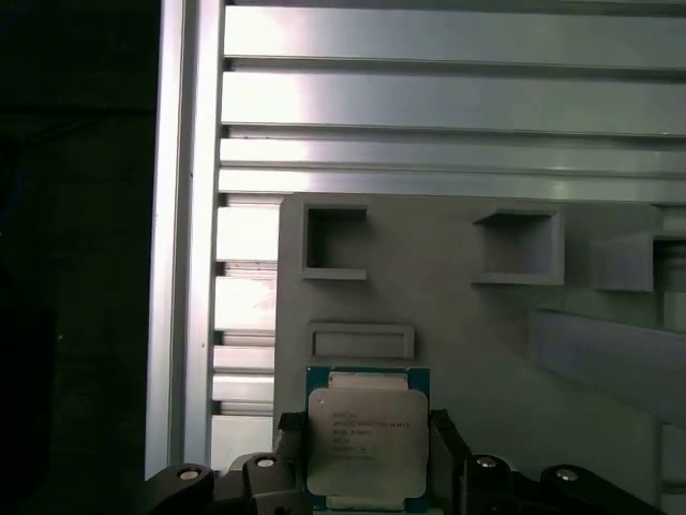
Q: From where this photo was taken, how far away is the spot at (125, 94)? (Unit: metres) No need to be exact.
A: 1.09 metres
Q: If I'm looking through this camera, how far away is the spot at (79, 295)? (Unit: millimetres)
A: 1083 millimetres
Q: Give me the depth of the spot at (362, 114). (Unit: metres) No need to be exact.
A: 0.25 metres
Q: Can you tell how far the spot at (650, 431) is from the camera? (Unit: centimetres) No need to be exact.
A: 24 centimetres
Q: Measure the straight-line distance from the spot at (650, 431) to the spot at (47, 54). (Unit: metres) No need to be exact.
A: 1.42 metres
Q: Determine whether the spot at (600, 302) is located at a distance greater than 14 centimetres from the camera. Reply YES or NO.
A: YES
